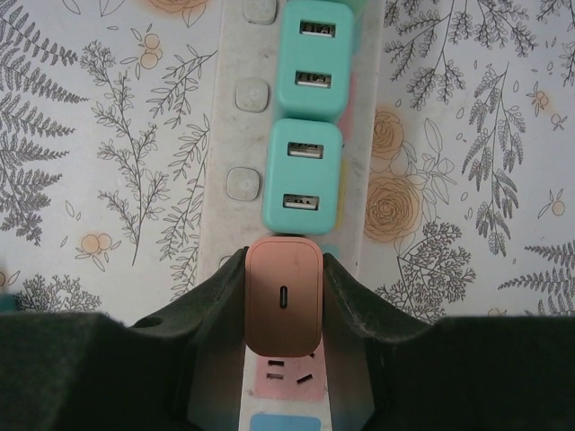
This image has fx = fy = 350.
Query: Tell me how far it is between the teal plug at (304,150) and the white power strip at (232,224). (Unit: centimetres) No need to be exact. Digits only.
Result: 6
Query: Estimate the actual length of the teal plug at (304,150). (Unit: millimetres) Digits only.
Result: 39
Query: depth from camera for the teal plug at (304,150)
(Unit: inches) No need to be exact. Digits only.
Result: 5
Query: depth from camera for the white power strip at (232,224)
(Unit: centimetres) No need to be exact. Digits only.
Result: 16
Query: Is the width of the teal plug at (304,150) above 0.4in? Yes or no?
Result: Yes
